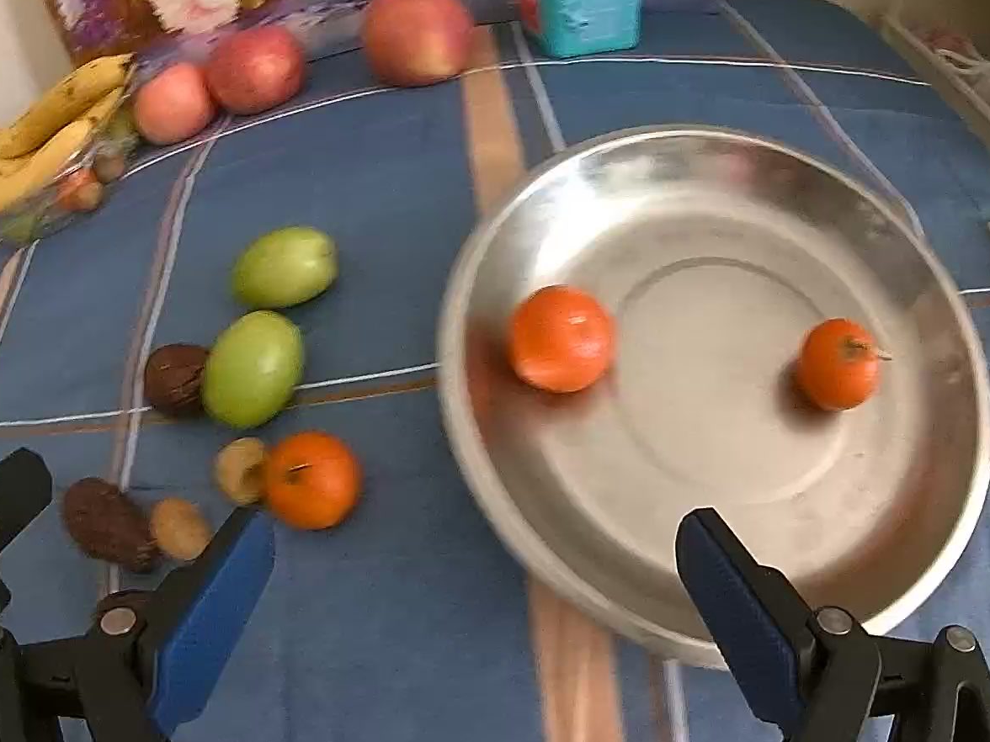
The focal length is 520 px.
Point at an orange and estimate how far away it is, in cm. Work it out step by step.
Location: (560, 347)
Opposite edges: (561, 285), (561, 392)
Size in the image = 392 - 285 = 107 px
Physical size ~ 3.8 cm
Depth = focal length * physical size / size in the image = 520 * 3.8 / 107 = 18.5 cm
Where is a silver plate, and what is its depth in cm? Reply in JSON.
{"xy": [719, 245], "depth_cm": 21.8}
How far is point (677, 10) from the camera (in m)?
0.332
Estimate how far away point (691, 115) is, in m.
0.257
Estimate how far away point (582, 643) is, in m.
0.154
